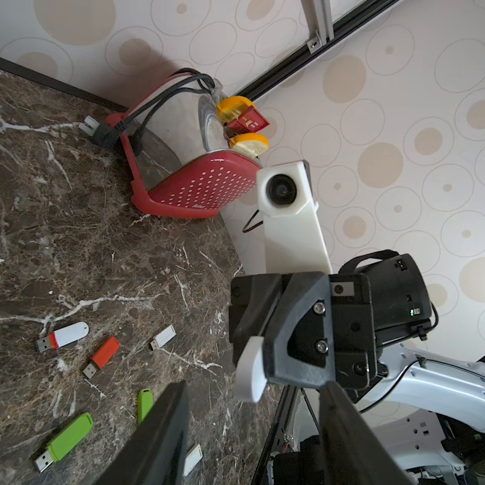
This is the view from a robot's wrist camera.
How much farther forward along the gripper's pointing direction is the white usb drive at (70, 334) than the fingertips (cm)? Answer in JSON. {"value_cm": 17}
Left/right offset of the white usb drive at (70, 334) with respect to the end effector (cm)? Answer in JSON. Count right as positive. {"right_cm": -20}
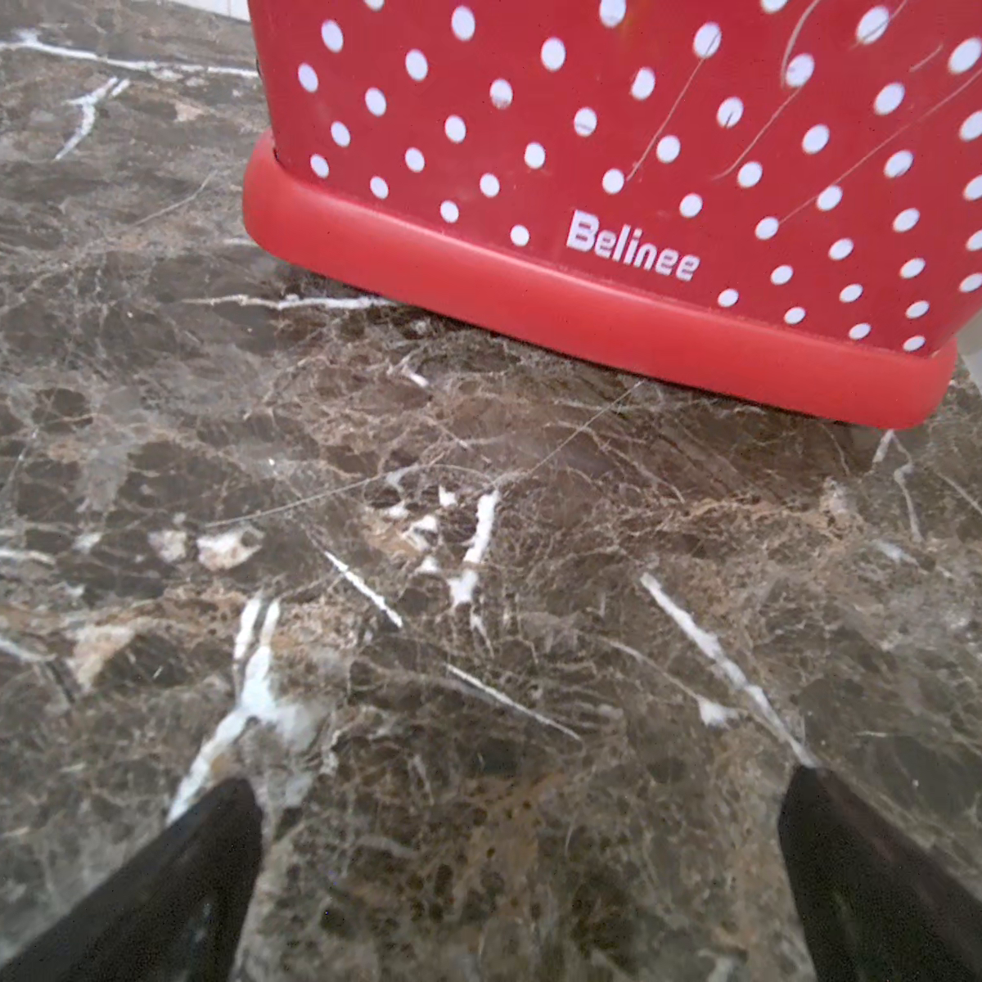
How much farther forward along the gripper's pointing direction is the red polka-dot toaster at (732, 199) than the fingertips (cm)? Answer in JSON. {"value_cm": 12}
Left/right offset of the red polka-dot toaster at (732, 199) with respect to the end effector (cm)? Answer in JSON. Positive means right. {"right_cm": 6}
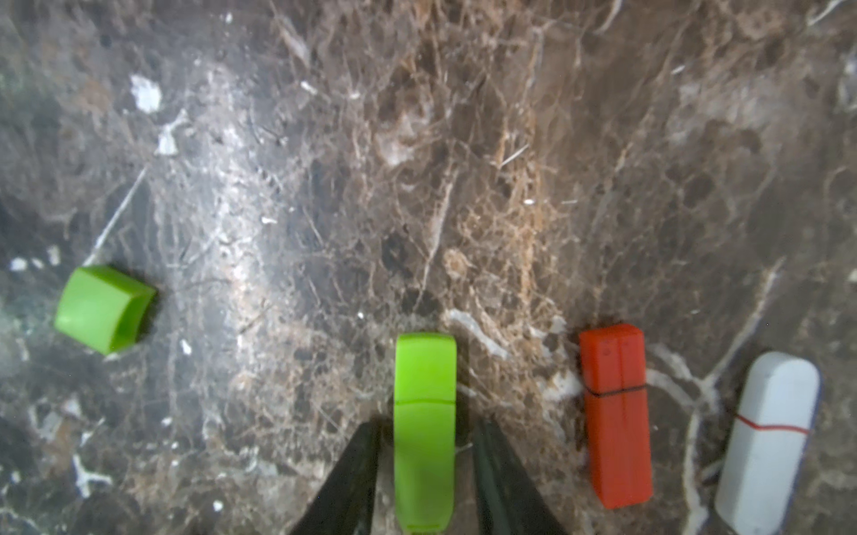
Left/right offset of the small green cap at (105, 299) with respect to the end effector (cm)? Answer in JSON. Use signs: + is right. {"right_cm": -9}
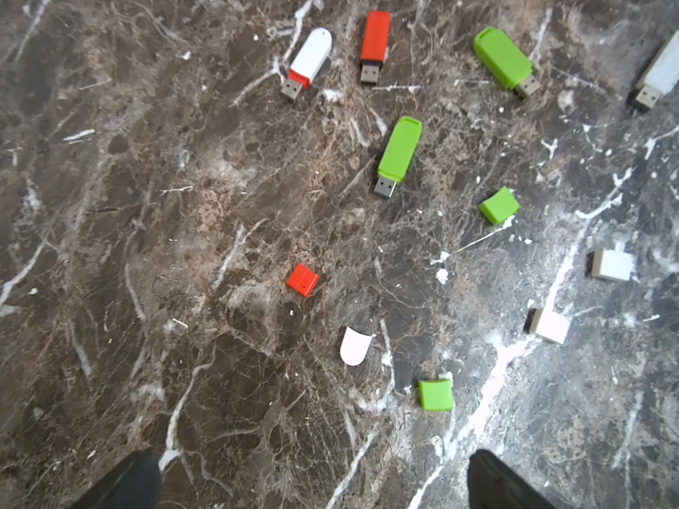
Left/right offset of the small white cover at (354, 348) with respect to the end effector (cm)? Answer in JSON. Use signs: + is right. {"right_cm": 3}
